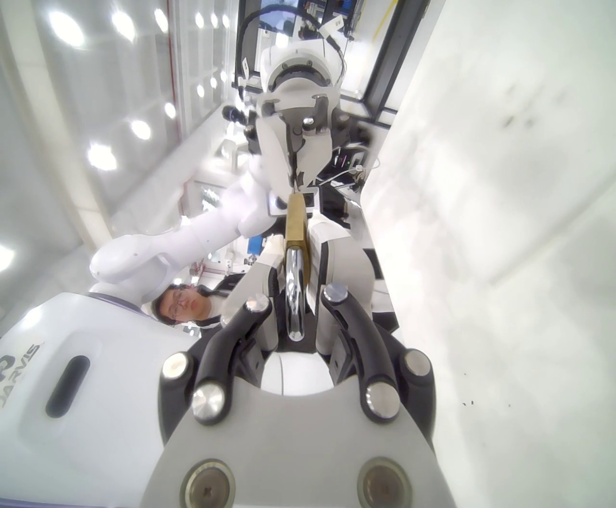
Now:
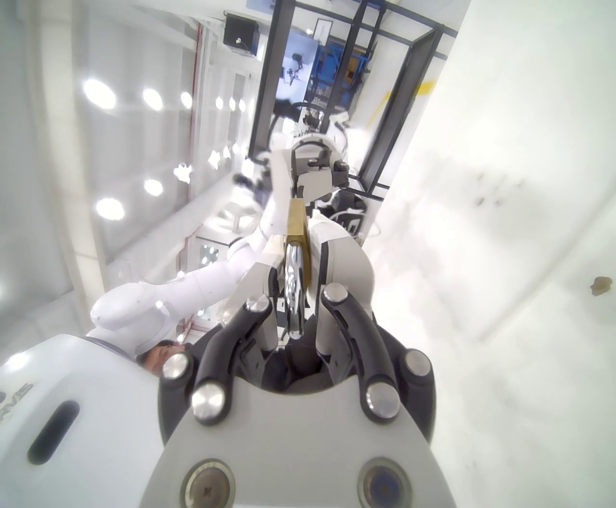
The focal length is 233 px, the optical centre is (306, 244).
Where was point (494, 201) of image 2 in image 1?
[527, 120]
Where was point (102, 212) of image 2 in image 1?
[94, 162]
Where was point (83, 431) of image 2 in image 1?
[97, 382]
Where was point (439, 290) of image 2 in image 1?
[448, 230]
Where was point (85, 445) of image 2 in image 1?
[100, 394]
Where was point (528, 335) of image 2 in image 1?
[547, 281]
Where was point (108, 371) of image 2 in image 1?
[113, 324]
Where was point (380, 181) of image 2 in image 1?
[388, 103]
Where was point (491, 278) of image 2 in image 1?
[511, 217]
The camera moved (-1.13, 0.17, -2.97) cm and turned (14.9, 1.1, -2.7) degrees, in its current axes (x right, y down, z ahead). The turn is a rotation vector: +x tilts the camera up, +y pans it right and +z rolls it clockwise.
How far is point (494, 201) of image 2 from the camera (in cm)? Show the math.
Same point in image 1: (527, 120)
Lens distortion: too large to triangulate
Estimated depth ≈ 24.1 cm
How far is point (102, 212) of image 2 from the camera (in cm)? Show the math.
Same point in image 1: (94, 162)
Lens distortion: too large to triangulate
Estimated depth ≈ 373.8 cm
